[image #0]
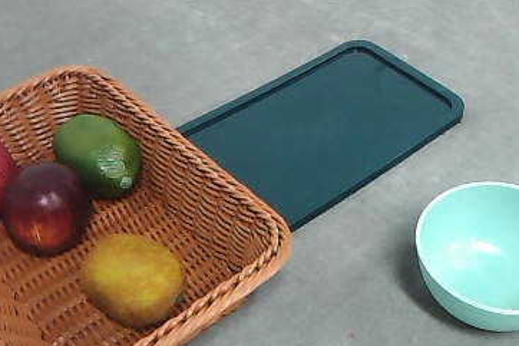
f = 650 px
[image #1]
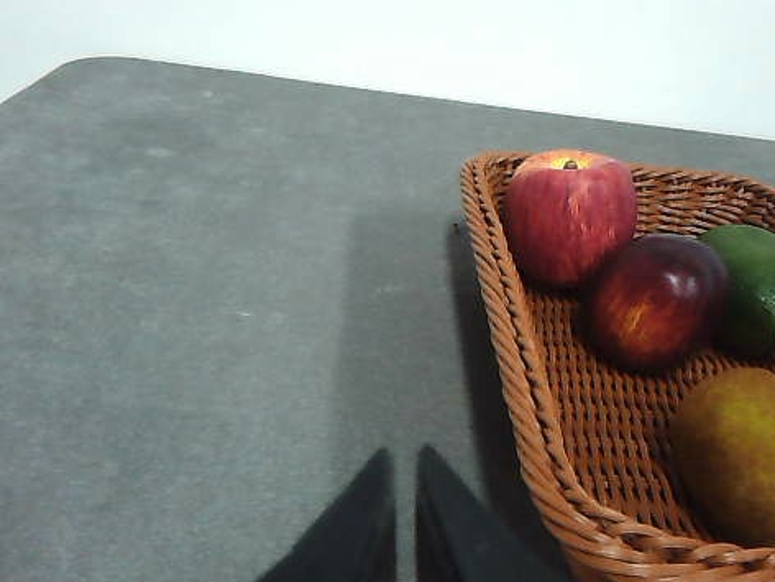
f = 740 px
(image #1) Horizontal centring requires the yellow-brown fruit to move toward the left.
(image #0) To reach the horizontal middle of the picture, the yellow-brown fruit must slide right.
